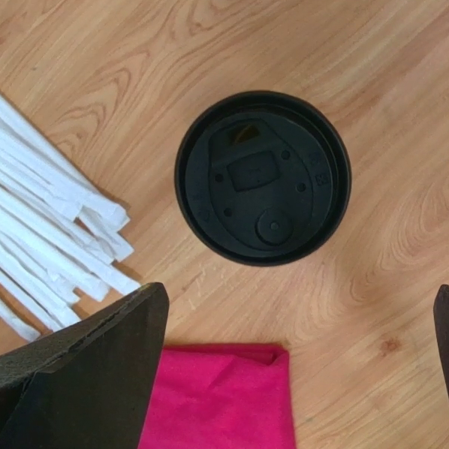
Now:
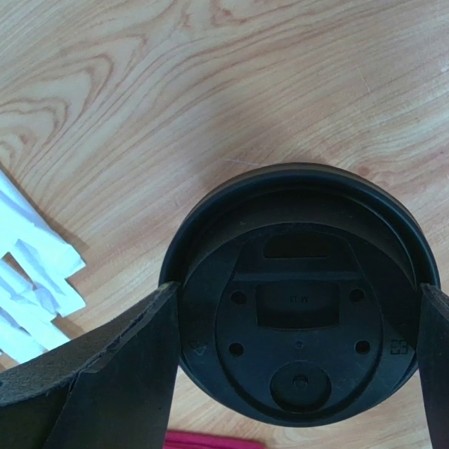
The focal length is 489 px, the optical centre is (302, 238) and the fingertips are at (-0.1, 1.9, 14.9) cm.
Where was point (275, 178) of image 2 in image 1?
[225, 103]
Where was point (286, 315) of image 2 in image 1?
[250, 183]
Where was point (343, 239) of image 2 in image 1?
[264, 120]
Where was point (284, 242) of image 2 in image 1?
[233, 135]
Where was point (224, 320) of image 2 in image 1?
[214, 195]
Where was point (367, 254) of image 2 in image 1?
[281, 124]
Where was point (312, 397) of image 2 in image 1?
[284, 234]
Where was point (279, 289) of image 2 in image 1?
[240, 167]
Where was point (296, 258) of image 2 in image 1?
[241, 139]
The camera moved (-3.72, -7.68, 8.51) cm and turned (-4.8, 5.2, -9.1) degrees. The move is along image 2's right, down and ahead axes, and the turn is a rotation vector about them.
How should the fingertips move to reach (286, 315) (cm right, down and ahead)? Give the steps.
Same point in image 1: (250, 183)
Lens distortion: small
With the camera's turn undone = (250, 183) rotated by (4.8, -5.2, 9.1) degrees = (217, 129)
Shift in y = 129 − 315 = -186 px
Pixels from centre = 129 − 238 = -109 px
Depth = (focal length × move down − pixels from centre × move ahead) / shift = (489 × (-7.68) − (-109) × 8.51) / (-186) = (-3755.52 − (-927.59)) / (-186) = -2827.93 / (-186) = 15.2 cm
Right of the camera = (x − centre x) × depth / focal length = (286 − 302) × 15.2 / 489 = -0.5 cm
Down from the camera = (y − centre y) × depth / focal length = (315 − 238) × 15.2 / 489 = 2.4 cm
Offset = (right, down, depth) − fingertips = (-0.5, 2.4, 15.2) − (-0.1, 1.9, 14.9) = (-0.4, 0.5, 0.3) cm
Between the fingers? yes
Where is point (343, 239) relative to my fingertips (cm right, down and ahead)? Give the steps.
Same point in image 1: (264, 120)
Lens distortion: small
With the camera's turn undone = (264, 120) rotated by (4.8, -5.2, 9.1) degrees = (241, 66)
Shift in y = 66 − 239 = -173 px
Pixels from centre = 66 − 238 = -172 px
Depth = (focal length × move down − pixels from centre × move ahead) / shift = (489 × (-7.68) − (-172) × 8.51) / (-173) = (-3755.52 − (-1463.72)) / (-173) = -2291.8 / (-173) = 13.2 cm
Right of the camera = (x − centre x) × depth / focal length = (343 − 302) × 13.2 / 489 = 1.1 cm
Down from the camera = (y − centre y) × depth / focal length = (239 − 238) × 13.2 / 489 = 0.0 cm
Offset = (right, down, depth) − fingertips = (1.1, 0.0, 13.2) − (-0.1, 1.9, 14.9) = (1.2, -1.9, -1.7) cm
Between the fingers? no
